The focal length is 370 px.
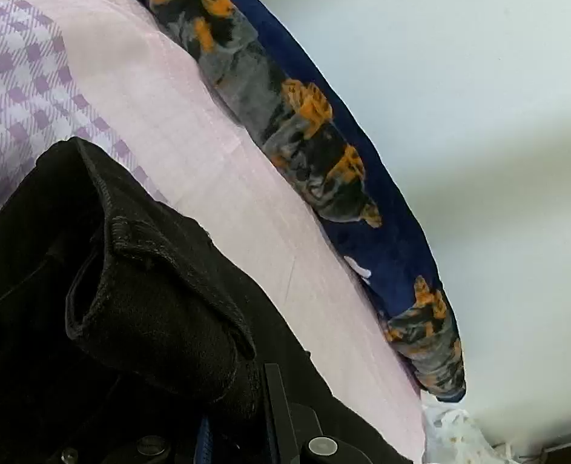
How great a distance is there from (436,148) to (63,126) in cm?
56.1

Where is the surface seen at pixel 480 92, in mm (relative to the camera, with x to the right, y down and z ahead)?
(324, -233, 519)

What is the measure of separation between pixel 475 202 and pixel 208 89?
20.04 inches

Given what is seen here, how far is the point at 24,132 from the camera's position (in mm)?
182

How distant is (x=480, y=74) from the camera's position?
50.3 cm

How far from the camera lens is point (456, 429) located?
3.238 feet

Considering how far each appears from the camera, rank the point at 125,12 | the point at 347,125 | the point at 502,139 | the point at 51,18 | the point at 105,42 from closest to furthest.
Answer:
the point at 51,18 < the point at 105,42 < the point at 125,12 < the point at 347,125 < the point at 502,139

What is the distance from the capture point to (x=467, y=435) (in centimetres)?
102.3

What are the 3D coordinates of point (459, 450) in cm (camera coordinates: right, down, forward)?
(59.7, 67.5, 95.6)

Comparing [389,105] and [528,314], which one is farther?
[528,314]

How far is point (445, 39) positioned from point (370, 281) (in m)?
0.413

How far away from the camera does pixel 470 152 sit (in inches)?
22.90

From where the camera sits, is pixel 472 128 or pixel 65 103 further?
pixel 472 128

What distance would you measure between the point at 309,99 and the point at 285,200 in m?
0.134

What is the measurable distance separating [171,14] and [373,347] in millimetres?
580

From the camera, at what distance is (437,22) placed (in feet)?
1.543

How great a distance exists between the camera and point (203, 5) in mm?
357

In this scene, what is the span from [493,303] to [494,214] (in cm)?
24.8

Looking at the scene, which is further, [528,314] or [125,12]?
[528,314]

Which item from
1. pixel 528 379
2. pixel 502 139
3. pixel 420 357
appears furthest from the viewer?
pixel 528 379

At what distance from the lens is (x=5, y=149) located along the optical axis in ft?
0.545

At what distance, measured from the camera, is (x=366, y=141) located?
0.510 m

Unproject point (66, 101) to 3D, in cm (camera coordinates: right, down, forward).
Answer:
(-15.3, -10.0, 22.4)
